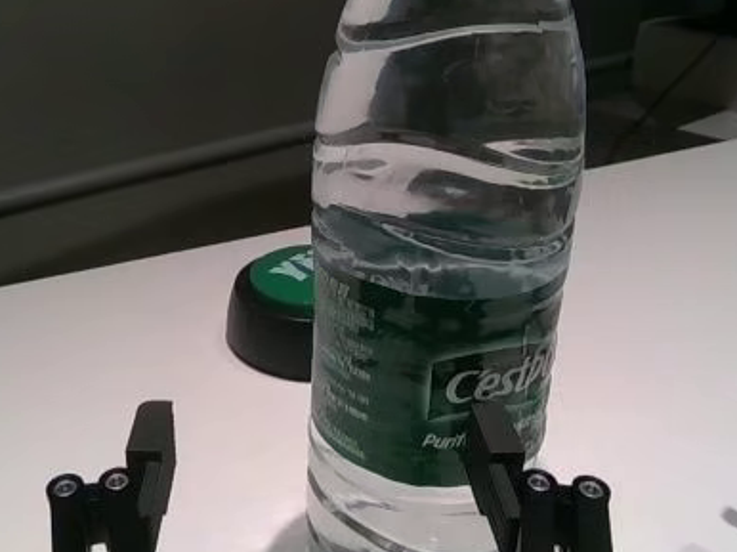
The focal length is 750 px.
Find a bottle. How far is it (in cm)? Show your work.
Pixel: (451, 203)
Edges: (314, 160), (581, 179)
Size in the image = sqrt((581 - 314)^2 + (179 - 160)^2) = 268 px
Real size: about 6.4 cm
Distance from the camera = focal length * real size / size in the image = 750 * 6.4 / 268 = 17.9 cm
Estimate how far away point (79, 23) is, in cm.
83.8
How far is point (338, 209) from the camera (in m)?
0.18
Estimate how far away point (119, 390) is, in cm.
34.3
